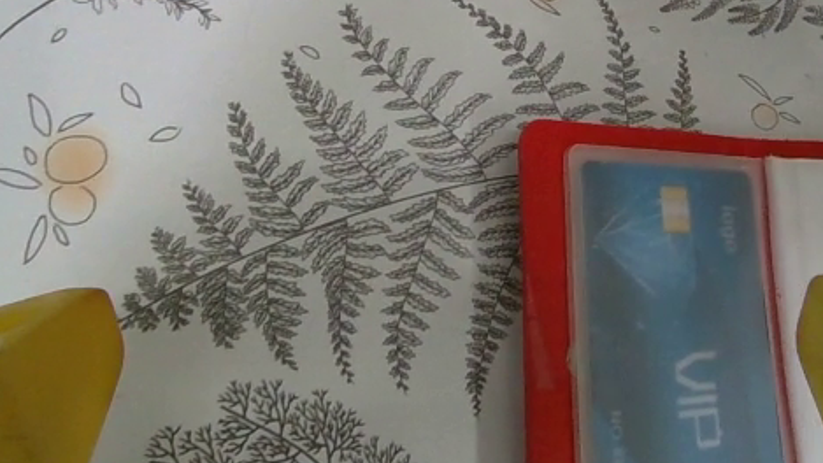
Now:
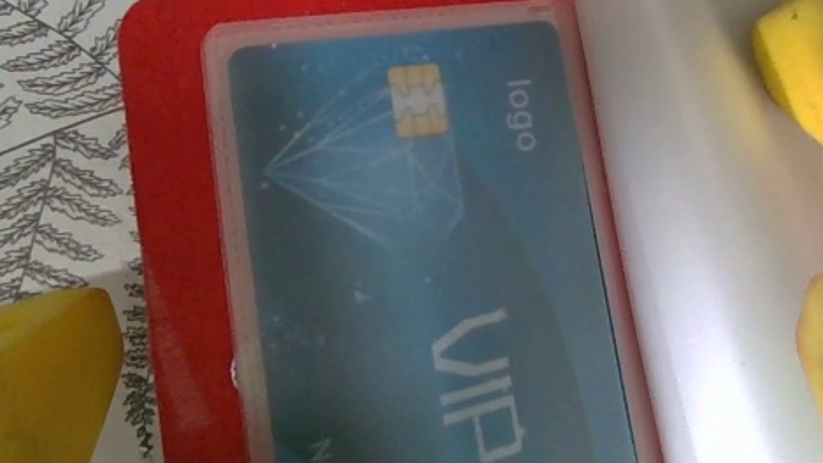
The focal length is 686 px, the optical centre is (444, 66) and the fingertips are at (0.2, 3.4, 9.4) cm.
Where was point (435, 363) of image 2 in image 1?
[676, 377]
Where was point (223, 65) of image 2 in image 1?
[577, 170]
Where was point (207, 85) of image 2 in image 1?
[567, 180]
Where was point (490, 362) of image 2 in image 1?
[705, 383]
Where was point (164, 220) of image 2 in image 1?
[538, 258]
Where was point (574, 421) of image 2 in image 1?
[750, 433]
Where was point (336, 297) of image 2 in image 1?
[626, 323]
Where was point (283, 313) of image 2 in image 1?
[599, 327]
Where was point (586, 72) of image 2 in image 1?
[766, 210]
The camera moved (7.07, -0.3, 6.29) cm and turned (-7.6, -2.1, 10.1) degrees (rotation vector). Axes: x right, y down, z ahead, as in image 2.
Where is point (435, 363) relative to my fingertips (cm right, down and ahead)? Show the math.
In image 1: (676, 377)
Lens distortion: small
Corrected for the turn = (676, 377) rotated by (7.6, 2.1, -10.1) degrees = (735, 232)
Shift in x = 735 - 435 = 300 px
Pixels from centre = 735 - 444 = 291 px
Depth = (focal length × move right - pixels from centre × move ahead) / shift = (686 × 7.07 - 291 × 6.29) / 300 = (4850.02 - 1830.39) / 300 = 3019.63 / 300 = 10.1 cm
Right of the camera = (x - centre x) × depth / focal length = (435 - 444) × 10.1 / 686 = -0.1 cm
Down from the camera = (y - centre y) × depth / focal length = (363 - 66) × 10.1 / 686 = 4.4 cm
From the fingertips = (right, down, depth) - fingertips = (-0.1, 4.4, 10.1) - (0.2, 3.4, 9.4) = (-0.3, 1.0, 0.7) cm
Is that point where the fingertips would close? maybe
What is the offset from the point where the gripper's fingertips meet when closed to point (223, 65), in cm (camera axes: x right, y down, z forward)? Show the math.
In image 1: (577, 170)
Lens distortion: small
Corrected for the turn = (577, 170) rotated by (7.6, 2.1, -10.1) degrees = (610, 52)
Shift in x = 610 - 223 = 387 px
Pixels from centre = 610 - 444 = 166 px
Depth = (focal length × move right - pixels from centre × move ahead) / shift = (686 × 7.07 - 166 × 6.29) / 387 = (4850.02 - 1044.14) / 387 = 3805.88 / 387 = 9.8 cm
Right of the camera = (x - centre x) × depth / focal length = (223 - 444) × 9.8 / 686 = -3.2 cm
Down from the camera = (y - centre y) × depth / focal length = (65 - 66) × 9.8 / 686 = 0.0 cm
From the fingertips = (right, down, depth) - fingertips = (-3.2, 0.0, 9.8) - (0.2, 3.4, 9.4) = (-3.4, -3.4, 0.4) cm
Is that point where the fingertips would close? no
